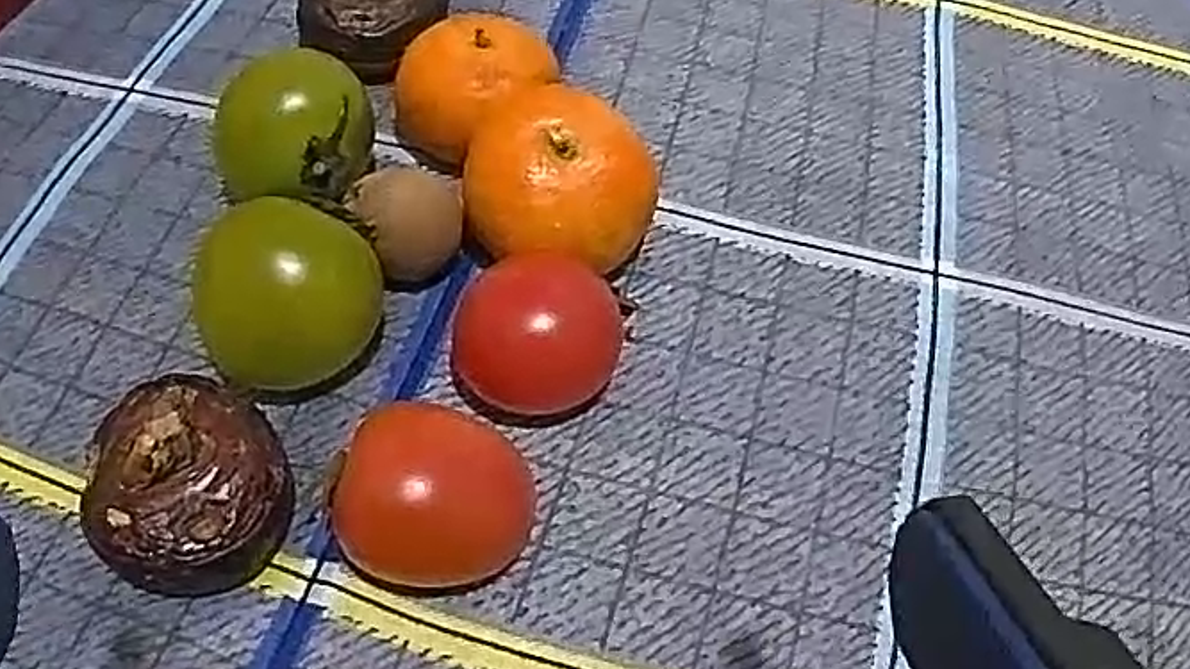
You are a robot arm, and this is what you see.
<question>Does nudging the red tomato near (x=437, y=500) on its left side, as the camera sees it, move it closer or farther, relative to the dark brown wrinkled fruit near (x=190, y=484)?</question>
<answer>Farther.</answer>
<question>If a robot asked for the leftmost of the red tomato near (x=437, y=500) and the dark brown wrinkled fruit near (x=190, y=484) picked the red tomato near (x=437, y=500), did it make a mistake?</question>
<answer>Yes.</answer>
